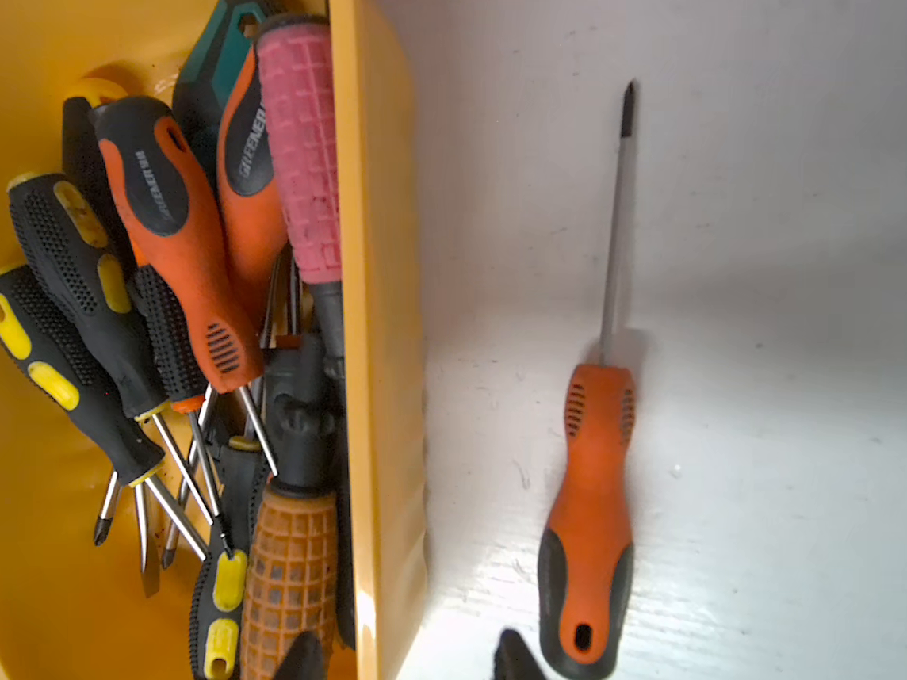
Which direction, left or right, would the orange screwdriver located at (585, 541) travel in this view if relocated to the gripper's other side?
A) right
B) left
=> B)
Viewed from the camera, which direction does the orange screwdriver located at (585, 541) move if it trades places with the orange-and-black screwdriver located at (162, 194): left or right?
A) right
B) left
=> B)
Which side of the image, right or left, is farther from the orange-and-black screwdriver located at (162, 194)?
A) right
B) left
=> A)
